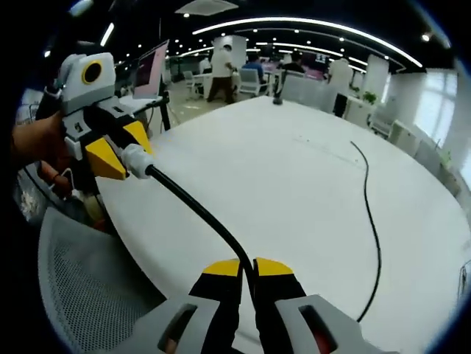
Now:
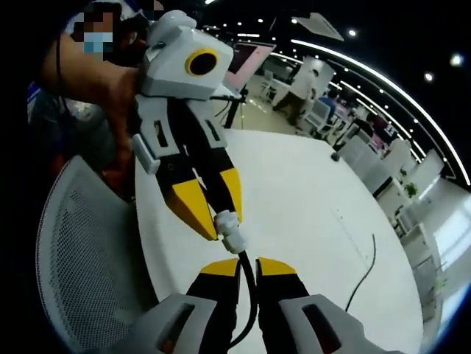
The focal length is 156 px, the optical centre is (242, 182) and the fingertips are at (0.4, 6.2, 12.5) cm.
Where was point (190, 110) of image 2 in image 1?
[99, 108]
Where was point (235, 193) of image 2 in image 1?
[140, 135]
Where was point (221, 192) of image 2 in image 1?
[125, 138]
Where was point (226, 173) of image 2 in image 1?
[129, 126]
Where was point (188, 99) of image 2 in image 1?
[96, 102]
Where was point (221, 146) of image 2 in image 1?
[125, 114]
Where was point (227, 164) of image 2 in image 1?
[129, 120]
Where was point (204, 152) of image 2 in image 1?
[110, 122]
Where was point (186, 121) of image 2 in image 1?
[98, 114]
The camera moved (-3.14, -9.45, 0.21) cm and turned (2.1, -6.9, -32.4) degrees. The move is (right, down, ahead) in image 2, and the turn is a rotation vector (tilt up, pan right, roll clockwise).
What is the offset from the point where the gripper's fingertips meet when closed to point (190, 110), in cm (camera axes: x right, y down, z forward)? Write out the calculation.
Match in image 1: (99, 108)
Lens distortion: too large to triangulate
Depth ≈ 13.1 cm
Right of the camera ≈ -4.9 cm
Down from the camera ≈ -6.8 cm
Offset = (right, down, depth) - fingertips = (-4.9, -6.8, 13.1) - (0.4, 6.2, 12.5) = (-5.3, -13.0, 0.6) cm
Is that point where the fingertips would close? no
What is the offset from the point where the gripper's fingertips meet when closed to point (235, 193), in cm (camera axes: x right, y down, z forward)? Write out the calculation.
Match in image 1: (140, 135)
Lens distortion: too large to triangulate
Depth ≈ 13.2 cm
Right of the camera = (x - centre x) × depth / focal length = (235 - 242) × 13.2 / 156 = -0.6 cm
Down from the camera = (y - centre y) × depth / focal length = (193 - 182) × 13.2 / 156 = 0.9 cm
Offset = (right, down, depth) - fingertips = (-0.6, 0.9, 13.2) - (0.4, 6.2, 12.5) = (-1.0, -5.3, 0.7) cm
Is that point where the fingertips would close? no
